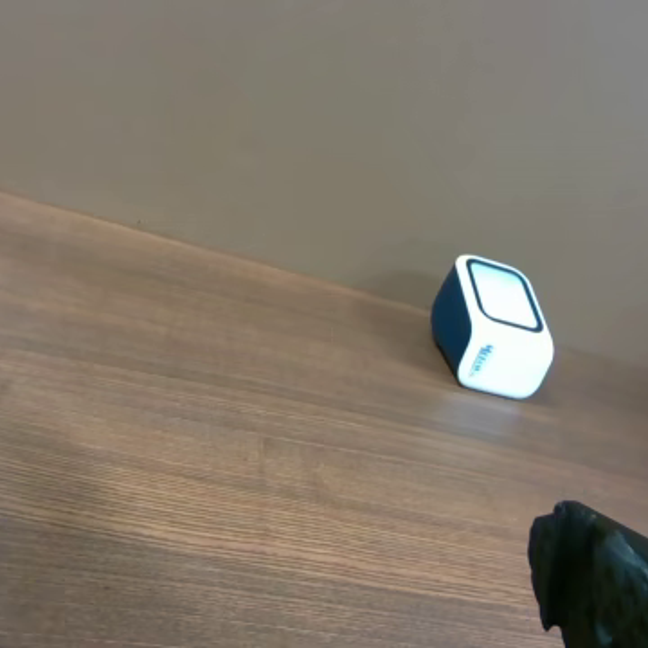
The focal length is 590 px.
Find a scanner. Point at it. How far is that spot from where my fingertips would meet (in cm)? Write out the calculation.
Where the fingertips would meet: at (262, 532), depth ≈ 9.5 cm
Scanner: at (495, 324), depth ≈ 53.0 cm
Forward = object depth − fingertip depth = 53.0 − 9.5 = 43.5 cm
Right of the fingertips ≈ 20.7 cm
Down from the fingertips ≈ -3.4 cm
Straight-line distance = √(forward² + right² + down²) = √(43.5² + 20.7² + (-3.4)²) = 48.3 cm
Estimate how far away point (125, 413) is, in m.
0.372
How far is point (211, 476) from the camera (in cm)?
34.9
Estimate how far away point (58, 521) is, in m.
0.290
